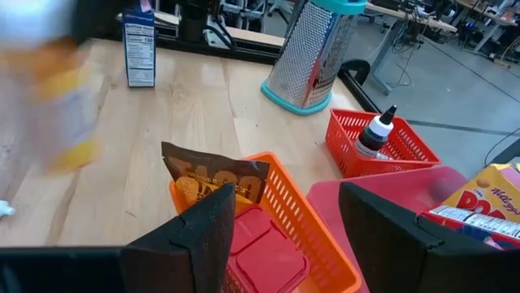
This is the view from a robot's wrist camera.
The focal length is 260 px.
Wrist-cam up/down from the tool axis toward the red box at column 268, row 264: Down.
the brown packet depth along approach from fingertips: 0.08 m.
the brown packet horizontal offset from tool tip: Left: 0.04 m.
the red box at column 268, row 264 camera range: 0.18 m.
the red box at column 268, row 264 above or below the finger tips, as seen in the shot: Below.
